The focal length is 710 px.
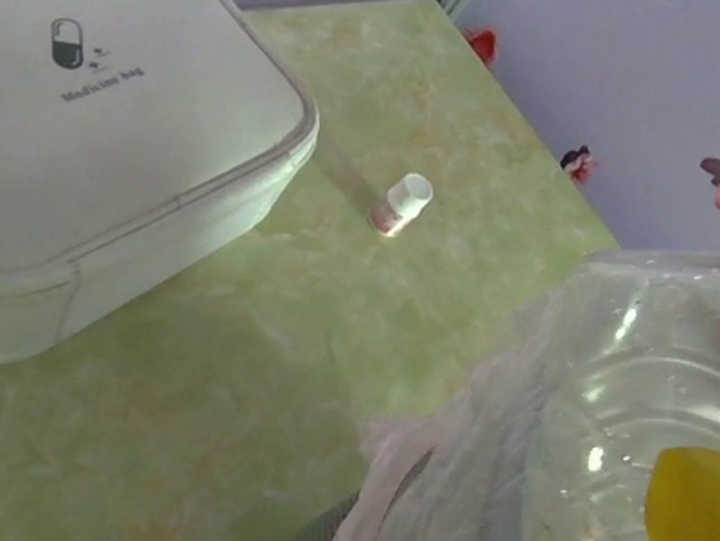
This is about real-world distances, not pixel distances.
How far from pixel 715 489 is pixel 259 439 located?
0.363m

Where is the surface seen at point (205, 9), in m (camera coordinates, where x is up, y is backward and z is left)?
(0.171, -0.445, 0.101)

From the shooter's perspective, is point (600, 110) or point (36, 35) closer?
point (36, 35)

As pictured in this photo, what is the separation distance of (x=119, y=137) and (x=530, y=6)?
54.7 centimetres

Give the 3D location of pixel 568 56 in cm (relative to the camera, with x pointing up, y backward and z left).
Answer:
(22.6, -74.7, -21.9)

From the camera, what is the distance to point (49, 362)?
38.3cm

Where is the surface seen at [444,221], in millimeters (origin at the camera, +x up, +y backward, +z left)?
(42, -601, -70)

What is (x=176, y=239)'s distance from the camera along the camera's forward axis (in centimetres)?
38.7

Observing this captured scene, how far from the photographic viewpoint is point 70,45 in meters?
0.380

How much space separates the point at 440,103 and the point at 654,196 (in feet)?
0.780

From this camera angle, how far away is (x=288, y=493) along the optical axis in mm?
419

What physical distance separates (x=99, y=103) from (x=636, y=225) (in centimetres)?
57.3

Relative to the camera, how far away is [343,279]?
1.696 ft

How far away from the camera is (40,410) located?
370 millimetres

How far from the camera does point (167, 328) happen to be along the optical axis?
1.409 feet

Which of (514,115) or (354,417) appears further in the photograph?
(514,115)

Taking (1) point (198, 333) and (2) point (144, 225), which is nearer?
(2) point (144, 225)

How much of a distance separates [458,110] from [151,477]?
45.9cm

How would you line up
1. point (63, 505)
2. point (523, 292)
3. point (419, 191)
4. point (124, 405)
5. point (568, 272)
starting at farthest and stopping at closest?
point (568, 272)
point (523, 292)
point (419, 191)
point (124, 405)
point (63, 505)

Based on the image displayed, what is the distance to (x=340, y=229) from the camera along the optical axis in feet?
1.771

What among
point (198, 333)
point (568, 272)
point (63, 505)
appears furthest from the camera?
point (568, 272)

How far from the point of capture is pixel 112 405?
39.0 cm

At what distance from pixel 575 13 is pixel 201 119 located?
48.6 centimetres
